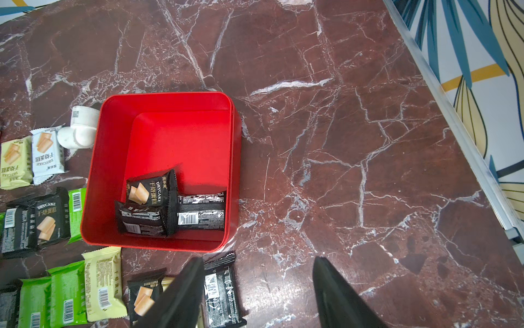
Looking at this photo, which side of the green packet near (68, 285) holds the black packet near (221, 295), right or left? right
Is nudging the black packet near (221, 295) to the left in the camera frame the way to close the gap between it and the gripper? no
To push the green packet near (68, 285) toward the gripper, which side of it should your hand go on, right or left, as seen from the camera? left
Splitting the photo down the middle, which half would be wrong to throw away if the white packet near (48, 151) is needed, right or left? left
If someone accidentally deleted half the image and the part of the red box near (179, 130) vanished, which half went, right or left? left
